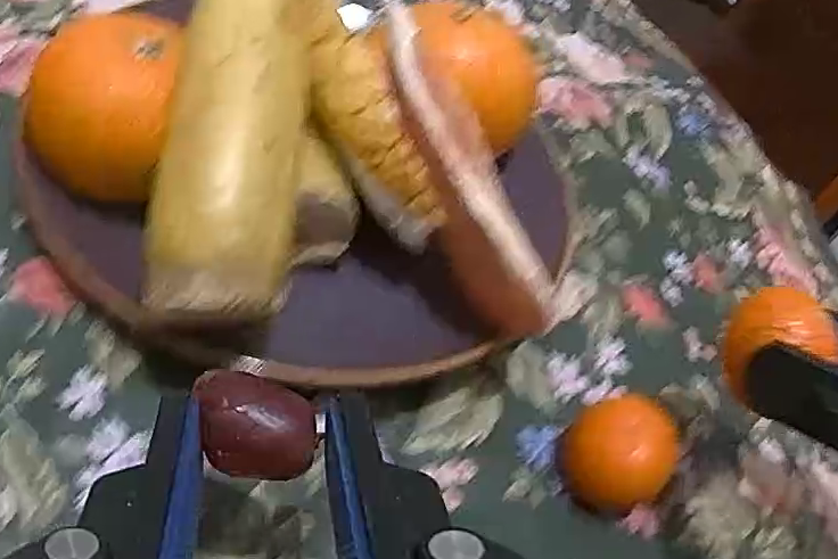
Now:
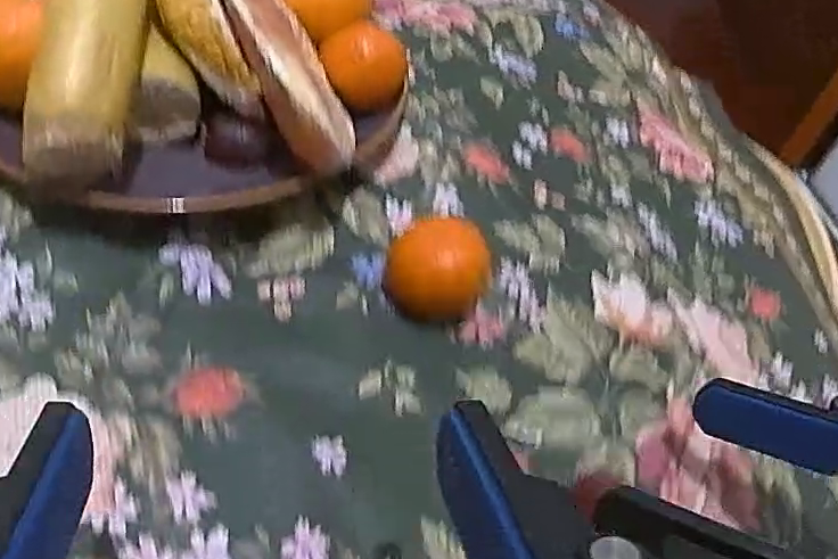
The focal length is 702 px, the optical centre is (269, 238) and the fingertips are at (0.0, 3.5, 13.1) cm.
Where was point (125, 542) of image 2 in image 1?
out of view
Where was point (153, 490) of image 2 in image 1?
out of view
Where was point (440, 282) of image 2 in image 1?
[630, 477]
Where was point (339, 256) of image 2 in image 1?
[507, 429]
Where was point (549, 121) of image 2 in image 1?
[689, 246]
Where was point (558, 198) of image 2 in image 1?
[708, 348]
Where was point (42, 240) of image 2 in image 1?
[155, 401]
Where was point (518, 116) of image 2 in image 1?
[663, 240]
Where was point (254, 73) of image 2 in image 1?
[440, 202]
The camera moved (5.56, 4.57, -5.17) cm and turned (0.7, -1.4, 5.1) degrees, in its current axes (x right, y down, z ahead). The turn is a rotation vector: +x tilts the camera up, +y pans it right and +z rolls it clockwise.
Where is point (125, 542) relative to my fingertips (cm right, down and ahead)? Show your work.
Same point in image 1: out of view, so can't triangulate
Depth ~ 16.3 cm
Right of the camera ~ -3.6 cm
Down from the camera ~ 7.7 cm
From the fingertips = (right, down, depth) - fingertips = (-3.6, 7.7, 16.3) - (0.0, 3.5, 13.1) = (-3.6, 4.2, 3.2) cm
Between the fingers? no
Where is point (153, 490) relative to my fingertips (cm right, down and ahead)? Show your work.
Same point in image 1: out of view, so can't triangulate
Depth ~ 17.5 cm
Right of the camera ~ -3.1 cm
Down from the camera ~ 6.6 cm
From the fingertips = (right, down, depth) - fingertips = (-3.1, 6.6, 17.5) - (0.0, 3.5, 13.1) = (-3.1, 3.1, 4.4) cm
Between the fingers? no
